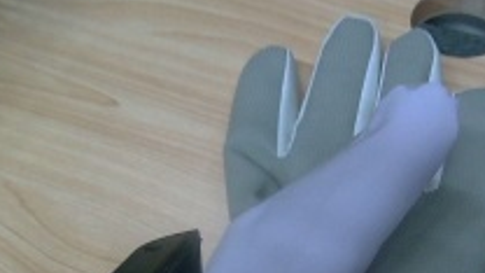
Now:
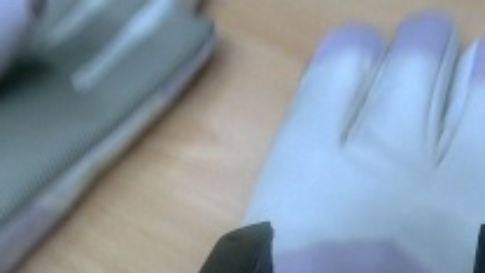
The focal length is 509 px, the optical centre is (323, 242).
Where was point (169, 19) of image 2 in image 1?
hidden
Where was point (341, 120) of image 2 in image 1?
out of view
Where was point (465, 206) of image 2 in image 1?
out of view
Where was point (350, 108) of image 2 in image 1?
out of view
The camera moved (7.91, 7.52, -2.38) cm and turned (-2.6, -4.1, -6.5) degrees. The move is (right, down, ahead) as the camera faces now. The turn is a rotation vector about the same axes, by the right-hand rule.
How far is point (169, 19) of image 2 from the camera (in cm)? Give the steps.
In image 1: hidden, so can't triangulate
Depth by eye: about 21.2 cm
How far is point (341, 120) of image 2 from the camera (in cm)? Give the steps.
In image 1: out of view, so can't triangulate
Depth by eye: about 16.5 cm
